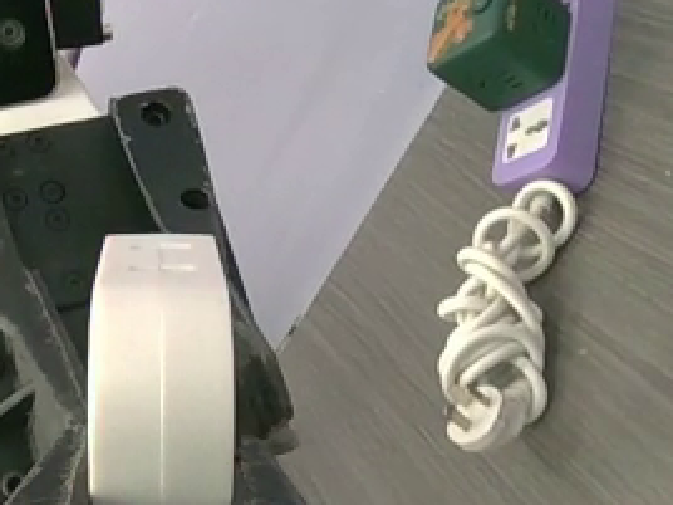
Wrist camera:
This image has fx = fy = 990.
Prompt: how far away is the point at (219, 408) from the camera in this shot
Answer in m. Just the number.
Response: 0.112

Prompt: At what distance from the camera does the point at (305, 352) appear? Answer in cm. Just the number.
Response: 75.8

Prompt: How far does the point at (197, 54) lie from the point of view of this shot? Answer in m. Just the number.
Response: 0.750

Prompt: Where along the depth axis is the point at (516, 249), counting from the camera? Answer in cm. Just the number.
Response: 57.7

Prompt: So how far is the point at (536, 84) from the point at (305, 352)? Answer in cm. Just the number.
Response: 27.4

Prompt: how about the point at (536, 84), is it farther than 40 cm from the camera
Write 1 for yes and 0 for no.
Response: 1

